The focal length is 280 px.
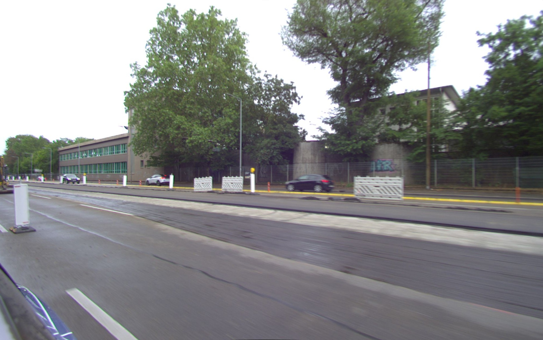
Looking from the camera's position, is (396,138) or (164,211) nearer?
(164,211)

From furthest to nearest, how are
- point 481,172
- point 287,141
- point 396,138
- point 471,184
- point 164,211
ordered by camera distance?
1. point 287,141
2. point 396,138
3. point 471,184
4. point 481,172
5. point 164,211

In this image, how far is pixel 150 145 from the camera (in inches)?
1793

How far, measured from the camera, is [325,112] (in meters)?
28.1

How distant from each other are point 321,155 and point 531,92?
17.7 metres

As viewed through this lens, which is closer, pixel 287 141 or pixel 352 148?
pixel 352 148

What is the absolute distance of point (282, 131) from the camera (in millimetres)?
32905

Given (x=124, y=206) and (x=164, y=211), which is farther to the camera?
(x=124, y=206)

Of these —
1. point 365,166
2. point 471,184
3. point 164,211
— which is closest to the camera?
point 164,211

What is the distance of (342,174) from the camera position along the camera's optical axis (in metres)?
32.0

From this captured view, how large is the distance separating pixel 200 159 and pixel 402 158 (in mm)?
28516

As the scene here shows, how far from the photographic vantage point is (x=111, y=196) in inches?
819

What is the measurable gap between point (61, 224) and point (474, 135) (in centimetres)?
2533

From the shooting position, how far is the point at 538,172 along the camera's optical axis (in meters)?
18.9

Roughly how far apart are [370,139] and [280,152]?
10.7 m

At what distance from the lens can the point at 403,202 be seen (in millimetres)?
12612

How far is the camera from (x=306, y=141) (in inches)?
1275

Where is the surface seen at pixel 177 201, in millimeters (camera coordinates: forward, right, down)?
(15160, -4839, 1715)

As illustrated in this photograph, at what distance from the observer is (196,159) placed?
42.8 metres

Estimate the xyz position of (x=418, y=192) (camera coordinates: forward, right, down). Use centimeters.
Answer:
(2068, 1109, 168)

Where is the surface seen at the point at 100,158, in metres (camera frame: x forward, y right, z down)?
(70.93, -41.82, -2.52)

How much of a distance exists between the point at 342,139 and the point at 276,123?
11.3 meters

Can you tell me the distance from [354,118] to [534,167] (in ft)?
44.0
